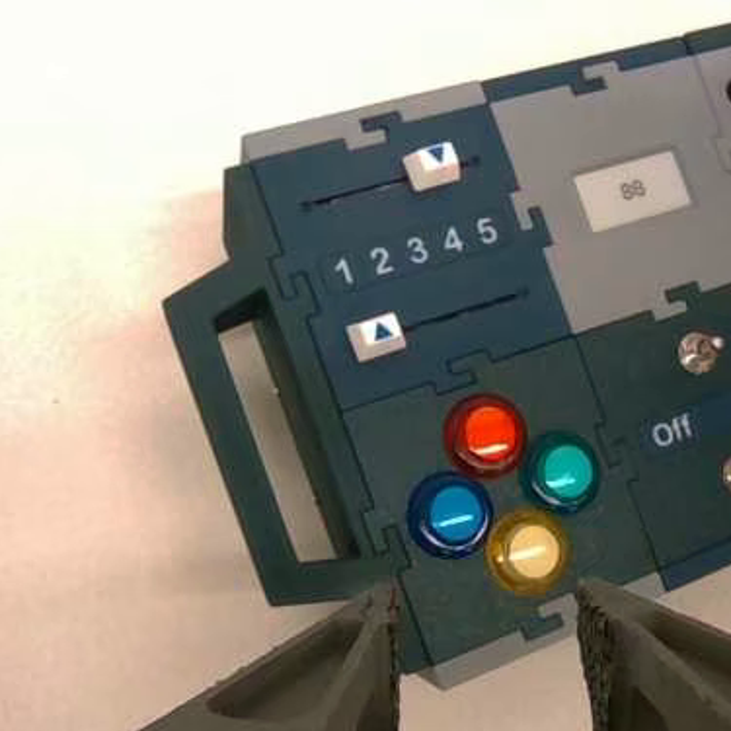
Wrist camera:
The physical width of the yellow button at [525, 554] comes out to 3.2 cm.
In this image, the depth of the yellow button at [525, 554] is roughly 31.8 cm.
